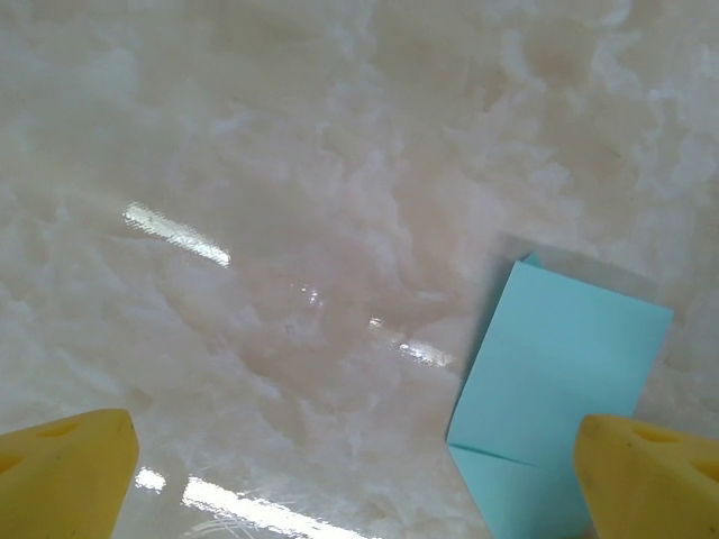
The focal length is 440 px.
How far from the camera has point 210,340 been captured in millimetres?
193

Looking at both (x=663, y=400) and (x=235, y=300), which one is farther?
(x=663, y=400)

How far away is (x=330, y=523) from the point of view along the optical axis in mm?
210

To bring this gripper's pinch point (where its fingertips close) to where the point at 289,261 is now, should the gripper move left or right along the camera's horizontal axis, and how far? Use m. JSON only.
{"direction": "left", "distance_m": 0.029}

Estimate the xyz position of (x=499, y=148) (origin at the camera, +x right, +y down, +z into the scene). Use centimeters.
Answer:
(7.1, -6.0, 21.3)

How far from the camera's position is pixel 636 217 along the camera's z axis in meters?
0.23

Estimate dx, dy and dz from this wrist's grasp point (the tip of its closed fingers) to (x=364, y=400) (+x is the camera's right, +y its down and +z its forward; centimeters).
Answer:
(0.5, 2.6, 11.5)

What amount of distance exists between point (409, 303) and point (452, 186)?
59 mm

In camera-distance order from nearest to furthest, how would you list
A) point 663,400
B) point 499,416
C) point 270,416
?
1. point 270,416
2. point 499,416
3. point 663,400

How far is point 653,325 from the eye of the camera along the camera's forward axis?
0.785ft

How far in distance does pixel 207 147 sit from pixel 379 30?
0.304 ft

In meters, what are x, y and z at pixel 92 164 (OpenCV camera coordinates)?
(-0.106, -0.044, 0.178)

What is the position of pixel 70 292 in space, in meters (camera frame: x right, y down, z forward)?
(-0.116, 0.008, 0.180)

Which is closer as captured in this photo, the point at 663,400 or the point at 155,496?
the point at 155,496

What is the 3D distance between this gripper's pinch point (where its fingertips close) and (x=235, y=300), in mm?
115

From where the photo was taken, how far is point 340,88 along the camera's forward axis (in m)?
0.20

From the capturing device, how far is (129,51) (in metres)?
0.18

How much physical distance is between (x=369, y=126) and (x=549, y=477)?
0.20 m

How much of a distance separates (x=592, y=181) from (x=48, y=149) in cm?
24.9

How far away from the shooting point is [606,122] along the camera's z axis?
22.4cm

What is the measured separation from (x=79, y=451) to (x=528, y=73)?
0.754ft

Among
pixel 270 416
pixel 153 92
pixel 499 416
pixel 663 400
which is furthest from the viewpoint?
pixel 663 400

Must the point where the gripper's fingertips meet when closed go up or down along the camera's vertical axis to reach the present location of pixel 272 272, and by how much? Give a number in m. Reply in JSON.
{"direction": "up", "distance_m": 0.035}

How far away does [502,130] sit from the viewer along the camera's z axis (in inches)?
8.37

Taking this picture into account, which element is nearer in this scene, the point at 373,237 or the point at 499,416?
the point at 373,237

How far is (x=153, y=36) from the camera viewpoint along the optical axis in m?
0.18

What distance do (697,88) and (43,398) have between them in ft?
1.15
